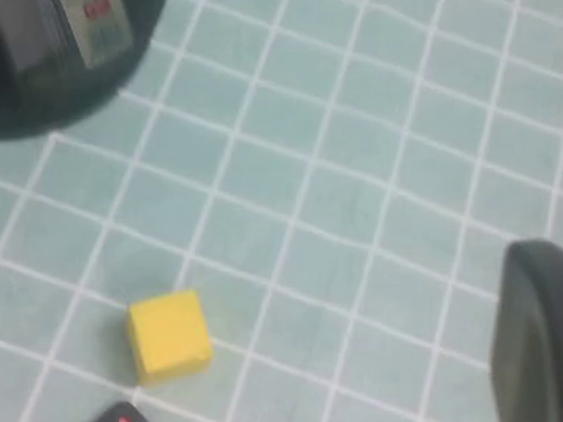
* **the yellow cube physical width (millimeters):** 38
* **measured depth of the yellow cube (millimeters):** 487
